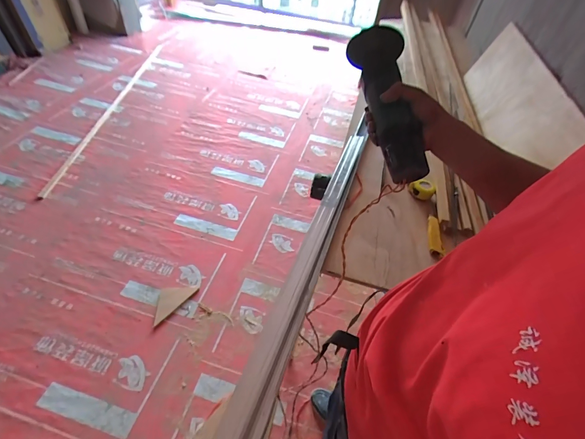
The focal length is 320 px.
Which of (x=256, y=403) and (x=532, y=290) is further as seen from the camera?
(x=256, y=403)

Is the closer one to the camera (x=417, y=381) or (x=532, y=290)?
(x=532, y=290)

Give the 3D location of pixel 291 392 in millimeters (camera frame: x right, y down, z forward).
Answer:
(-6, 763, 1390)

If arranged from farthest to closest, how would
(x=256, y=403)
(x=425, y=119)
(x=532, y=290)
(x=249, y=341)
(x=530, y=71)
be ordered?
1. (x=249, y=341)
2. (x=530, y=71)
3. (x=256, y=403)
4. (x=425, y=119)
5. (x=532, y=290)

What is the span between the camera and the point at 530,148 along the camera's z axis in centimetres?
90.6

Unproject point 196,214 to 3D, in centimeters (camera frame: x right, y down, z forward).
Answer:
(-69.2, -3.4, 227.2)

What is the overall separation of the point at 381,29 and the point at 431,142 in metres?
0.218

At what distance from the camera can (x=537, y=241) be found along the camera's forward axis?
0.260 m

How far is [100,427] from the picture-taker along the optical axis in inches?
49.63

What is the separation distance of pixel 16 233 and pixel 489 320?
2563mm

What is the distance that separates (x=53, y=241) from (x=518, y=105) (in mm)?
2468

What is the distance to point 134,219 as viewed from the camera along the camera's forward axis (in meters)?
2.202

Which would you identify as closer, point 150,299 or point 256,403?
point 256,403

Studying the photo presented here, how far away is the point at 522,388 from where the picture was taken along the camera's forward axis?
0.674 feet

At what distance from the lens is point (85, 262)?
73.39 inches

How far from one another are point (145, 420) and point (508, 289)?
4.893ft

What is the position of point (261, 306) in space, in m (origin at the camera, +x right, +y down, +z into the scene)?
(-0.170, 0.473, 1.721)

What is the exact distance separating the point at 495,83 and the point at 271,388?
1386 mm

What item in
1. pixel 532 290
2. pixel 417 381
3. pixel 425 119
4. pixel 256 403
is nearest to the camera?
pixel 532 290

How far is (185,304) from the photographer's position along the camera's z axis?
5.541ft

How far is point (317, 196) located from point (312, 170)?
1.552 meters

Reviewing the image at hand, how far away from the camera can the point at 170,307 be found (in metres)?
1.671

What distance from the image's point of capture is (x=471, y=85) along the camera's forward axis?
4.556 feet
